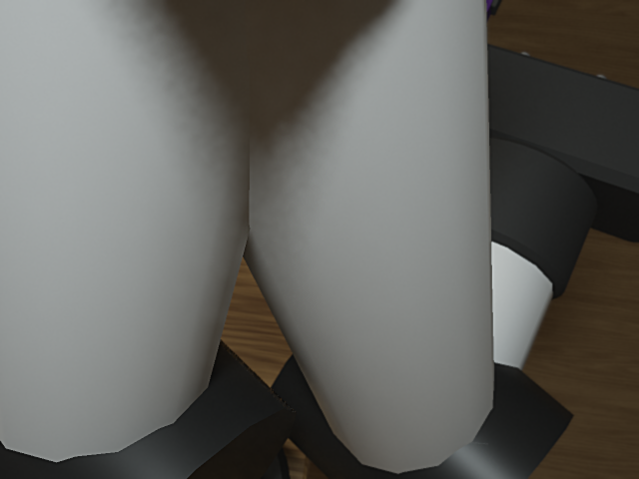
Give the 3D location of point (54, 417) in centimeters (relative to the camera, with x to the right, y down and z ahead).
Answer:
(-6.0, 4.0, 17.7)

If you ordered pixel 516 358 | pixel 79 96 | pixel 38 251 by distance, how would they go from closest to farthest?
pixel 79 96, pixel 38 251, pixel 516 358

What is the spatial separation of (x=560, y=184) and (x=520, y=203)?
0.065 feet

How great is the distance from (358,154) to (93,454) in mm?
109

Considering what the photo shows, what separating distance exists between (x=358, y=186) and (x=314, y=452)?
187mm

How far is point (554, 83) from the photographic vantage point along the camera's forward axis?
1.097 feet

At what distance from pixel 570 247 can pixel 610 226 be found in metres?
0.044

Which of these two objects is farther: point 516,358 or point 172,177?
point 516,358

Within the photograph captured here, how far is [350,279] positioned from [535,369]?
1.154m

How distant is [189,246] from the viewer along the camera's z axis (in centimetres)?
14.2

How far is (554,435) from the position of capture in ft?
0.915

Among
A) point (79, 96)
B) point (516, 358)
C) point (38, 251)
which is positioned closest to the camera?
point (79, 96)

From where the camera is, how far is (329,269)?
0.534 feet

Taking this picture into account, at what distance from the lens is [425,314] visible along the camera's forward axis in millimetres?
186

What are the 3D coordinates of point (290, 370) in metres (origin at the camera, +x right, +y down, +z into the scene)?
(-0.011, 0.049, 0.294)

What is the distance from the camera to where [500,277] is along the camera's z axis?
0.304 meters

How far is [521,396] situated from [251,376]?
0.114 meters

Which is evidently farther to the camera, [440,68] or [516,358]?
[516,358]

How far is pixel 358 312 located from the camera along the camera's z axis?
179 millimetres

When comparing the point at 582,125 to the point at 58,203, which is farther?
the point at 582,125

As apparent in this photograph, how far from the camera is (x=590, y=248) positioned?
1347mm

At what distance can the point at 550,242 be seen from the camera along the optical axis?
309 millimetres

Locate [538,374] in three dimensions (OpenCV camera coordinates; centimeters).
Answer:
(34.8, 21.5, 124.9)
